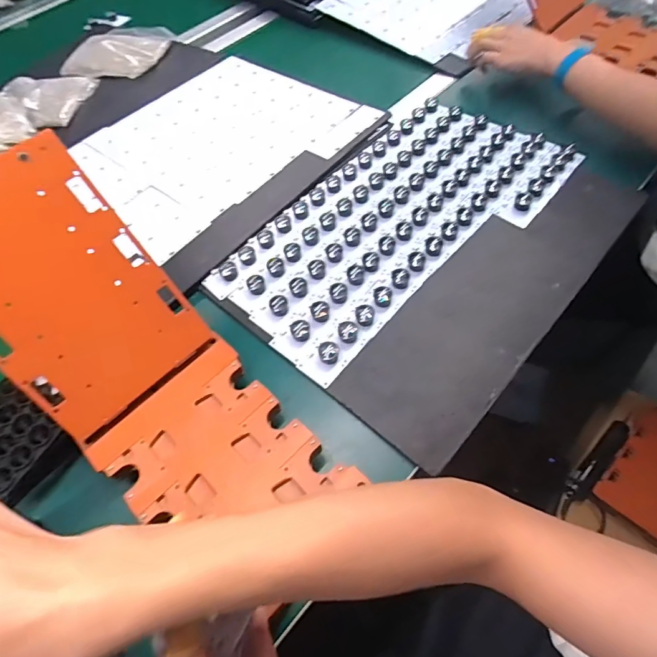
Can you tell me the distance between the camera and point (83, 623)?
0.184 metres

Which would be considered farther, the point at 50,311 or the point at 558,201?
the point at 558,201

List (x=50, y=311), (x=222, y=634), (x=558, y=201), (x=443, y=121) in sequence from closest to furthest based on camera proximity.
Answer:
1. (x=222, y=634)
2. (x=50, y=311)
3. (x=558, y=201)
4. (x=443, y=121)

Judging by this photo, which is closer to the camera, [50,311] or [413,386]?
[50,311]

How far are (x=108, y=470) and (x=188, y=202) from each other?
0.378 m

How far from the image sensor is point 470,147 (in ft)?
2.136

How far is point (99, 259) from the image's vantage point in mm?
413

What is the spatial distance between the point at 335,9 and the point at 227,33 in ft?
0.737

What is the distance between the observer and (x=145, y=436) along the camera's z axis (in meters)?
0.433

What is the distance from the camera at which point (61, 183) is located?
1.277 ft

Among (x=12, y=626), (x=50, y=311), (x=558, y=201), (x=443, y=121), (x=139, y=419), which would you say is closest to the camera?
(x=12, y=626)

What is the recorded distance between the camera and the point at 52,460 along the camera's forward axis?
44.6cm

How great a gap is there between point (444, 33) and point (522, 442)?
32.06 inches

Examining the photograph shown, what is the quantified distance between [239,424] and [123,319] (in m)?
0.152

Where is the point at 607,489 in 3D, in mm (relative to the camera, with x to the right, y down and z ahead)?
(563, 324, 899)

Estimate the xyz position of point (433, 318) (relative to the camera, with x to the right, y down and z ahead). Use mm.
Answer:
(117, -12, 498)

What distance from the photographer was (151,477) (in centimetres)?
41.1

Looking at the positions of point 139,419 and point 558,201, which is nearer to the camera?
point 139,419

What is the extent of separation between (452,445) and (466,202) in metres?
0.327

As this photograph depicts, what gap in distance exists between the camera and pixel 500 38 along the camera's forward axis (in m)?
0.677

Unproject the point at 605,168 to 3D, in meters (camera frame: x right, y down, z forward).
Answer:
(0.380, -0.219, 0.610)

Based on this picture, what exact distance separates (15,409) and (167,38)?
2.541ft

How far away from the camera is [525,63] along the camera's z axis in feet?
2.187
